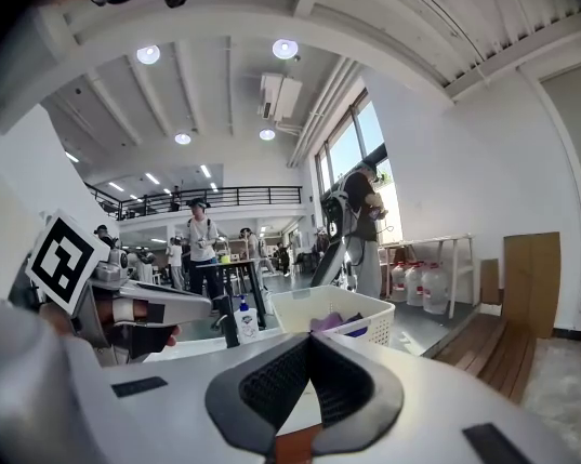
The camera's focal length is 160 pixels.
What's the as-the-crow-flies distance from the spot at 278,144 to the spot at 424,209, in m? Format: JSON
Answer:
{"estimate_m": 6.51}
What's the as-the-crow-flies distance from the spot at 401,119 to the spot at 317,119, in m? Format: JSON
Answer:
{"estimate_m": 3.00}
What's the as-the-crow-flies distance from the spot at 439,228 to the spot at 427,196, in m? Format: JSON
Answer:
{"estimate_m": 0.47}
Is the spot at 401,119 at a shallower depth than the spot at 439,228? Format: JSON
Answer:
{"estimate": false}
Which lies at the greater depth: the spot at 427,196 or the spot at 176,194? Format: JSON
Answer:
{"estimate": "spot at 176,194"}
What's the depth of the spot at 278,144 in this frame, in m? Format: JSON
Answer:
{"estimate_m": 6.79}
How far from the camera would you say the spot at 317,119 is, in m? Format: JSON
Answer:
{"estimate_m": 4.39}
